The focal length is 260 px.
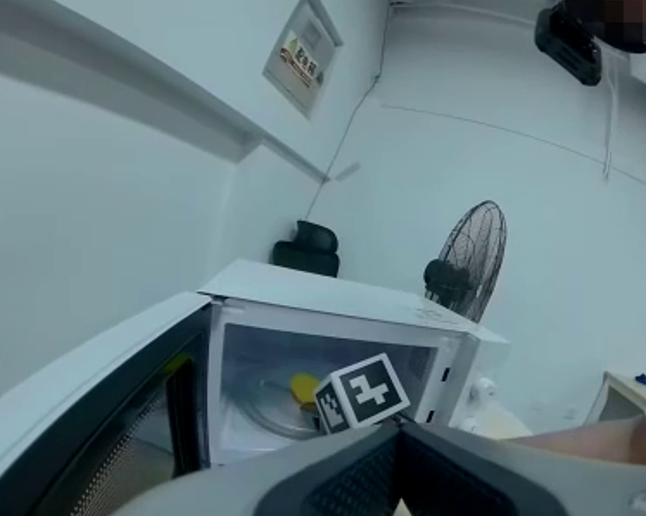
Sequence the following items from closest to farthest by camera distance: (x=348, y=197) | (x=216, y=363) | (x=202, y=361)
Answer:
(x=202, y=361) < (x=216, y=363) < (x=348, y=197)

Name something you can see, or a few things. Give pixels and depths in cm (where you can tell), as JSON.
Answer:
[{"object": "microwave", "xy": [339, 364]}, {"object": "fan", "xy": [470, 251], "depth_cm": 108.0}, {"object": "corn", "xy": [301, 387], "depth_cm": 41.9}]

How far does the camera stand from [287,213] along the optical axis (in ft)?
5.210

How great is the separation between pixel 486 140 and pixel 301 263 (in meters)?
1.423

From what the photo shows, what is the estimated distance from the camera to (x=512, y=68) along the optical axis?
4.526ft

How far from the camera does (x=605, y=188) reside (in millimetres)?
1086

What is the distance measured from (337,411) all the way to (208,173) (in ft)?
3.961

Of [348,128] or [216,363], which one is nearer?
[216,363]

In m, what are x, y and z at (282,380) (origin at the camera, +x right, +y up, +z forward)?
(-0.087, -0.233, 0.481)

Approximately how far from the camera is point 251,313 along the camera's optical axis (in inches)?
10.98

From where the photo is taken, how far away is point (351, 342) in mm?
580

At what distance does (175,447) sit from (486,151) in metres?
1.929

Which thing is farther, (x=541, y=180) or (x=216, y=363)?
(x=541, y=180)

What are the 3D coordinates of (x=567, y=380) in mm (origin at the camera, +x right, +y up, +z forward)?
(1583, -784, 1106)

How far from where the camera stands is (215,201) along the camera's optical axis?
4.130ft

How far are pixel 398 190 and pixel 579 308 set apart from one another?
1.444 m

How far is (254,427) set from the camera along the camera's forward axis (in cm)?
34.2

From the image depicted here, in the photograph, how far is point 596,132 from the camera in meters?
1.116
